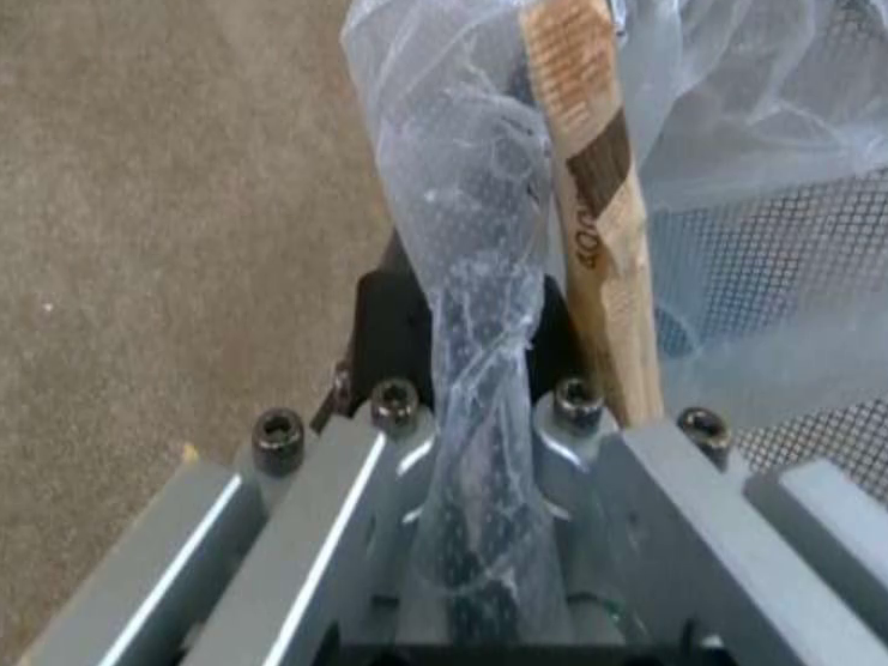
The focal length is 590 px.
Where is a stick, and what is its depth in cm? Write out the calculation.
Position in the image: (600, 217)
Edges: (557, 210), (641, 196)
Span in pixels = sqrt((641 - 557)^2 + (210 - 196)^2) = 85 px
True span ≈ 1.3 cm
Distance from the camera = focal length * true span / span in pixels = 590 * 1.3 / 85 = 9.0 cm
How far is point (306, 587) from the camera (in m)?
0.066
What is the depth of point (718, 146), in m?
0.166
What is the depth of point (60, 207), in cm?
45.9
